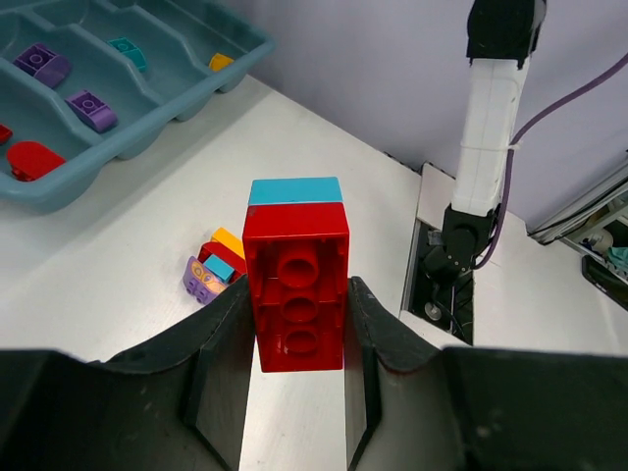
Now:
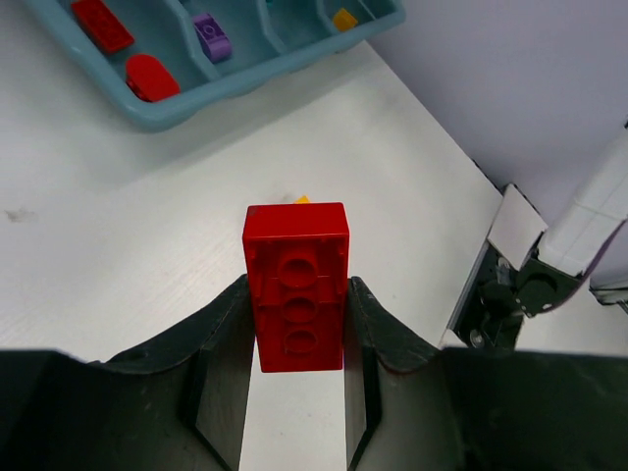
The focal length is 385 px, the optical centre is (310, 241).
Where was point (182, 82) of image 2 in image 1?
[71, 158]
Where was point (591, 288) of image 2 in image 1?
[529, 234]
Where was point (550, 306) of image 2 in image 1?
[484, 257]
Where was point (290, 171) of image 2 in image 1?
[205, 209]
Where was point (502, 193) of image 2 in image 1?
[420, 173]
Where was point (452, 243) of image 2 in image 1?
[385, 231]
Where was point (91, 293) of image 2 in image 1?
hidden
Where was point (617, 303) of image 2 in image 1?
[556, 239]
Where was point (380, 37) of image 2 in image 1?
[259, 68]
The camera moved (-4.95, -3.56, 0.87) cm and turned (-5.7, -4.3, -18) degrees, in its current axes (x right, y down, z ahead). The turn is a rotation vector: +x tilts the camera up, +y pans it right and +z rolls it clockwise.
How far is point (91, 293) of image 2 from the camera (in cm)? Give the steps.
Same point in image 1: hidden, so can't triangulate
Estimated depth ≈ 33.9 cm
